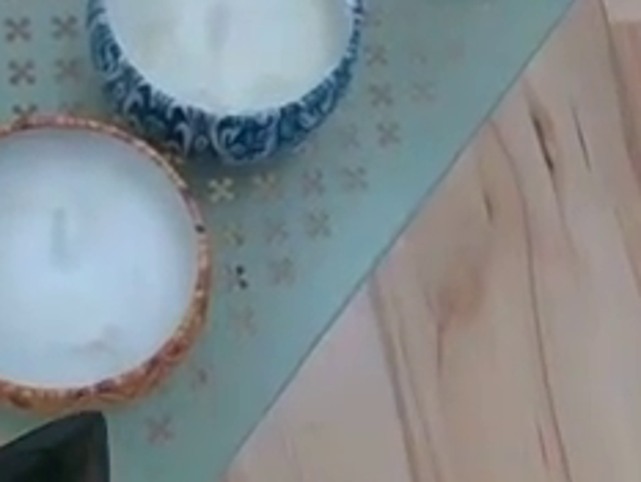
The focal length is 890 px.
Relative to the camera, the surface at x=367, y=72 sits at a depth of 242 millimetres.
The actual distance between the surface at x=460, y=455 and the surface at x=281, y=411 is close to 81 millimetres.
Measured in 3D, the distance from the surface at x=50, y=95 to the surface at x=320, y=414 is 195 millimetres.
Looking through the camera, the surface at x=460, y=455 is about 380 millimetres away.
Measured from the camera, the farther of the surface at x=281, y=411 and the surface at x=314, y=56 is the surface at x=281, y=411.
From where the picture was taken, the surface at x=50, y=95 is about 223 millimetres away.
